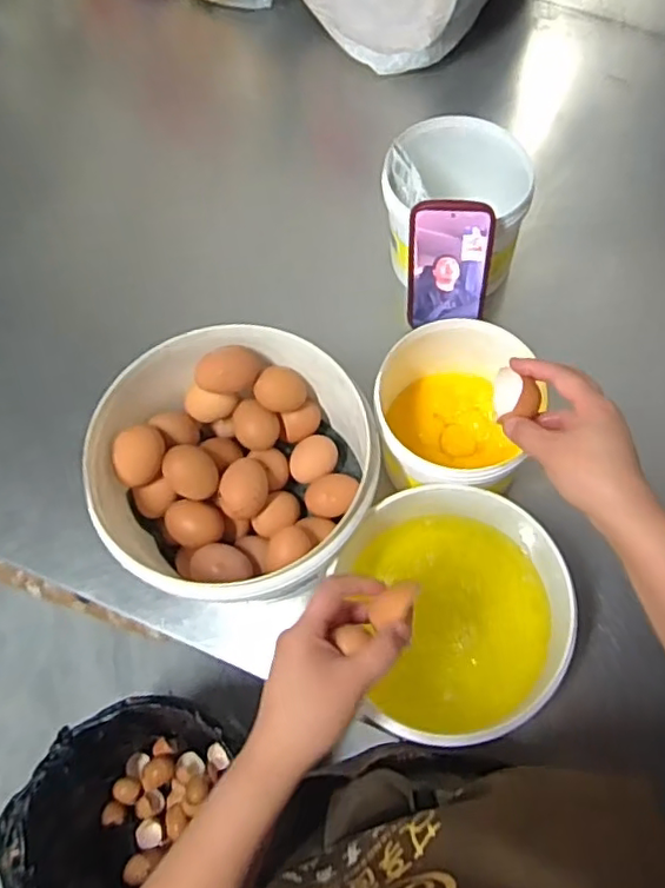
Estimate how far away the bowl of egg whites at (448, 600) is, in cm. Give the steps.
Edges: (453, 485), (453, 748)
Physical size parallel to the image plane ≈ 23.0 cm
Size in the image = 748 - 485 = 263 px
Focal length ≈ 680 px
Distance from the camera = focal length · physical size / size in the image = 680 · 23.0 / 263 = 59.5 cm
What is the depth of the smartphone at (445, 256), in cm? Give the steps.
Edges: (452, 199), (448, 319)
Physical size parallel to the image plane ≈ 12.3 cm
Size in the image = √((452 - 448)² + (319 - 199)²) = 120 px
Distance from the camera = focal length · physical size / size in the image = 680 · 12.3 / 120 = 69.7 cm
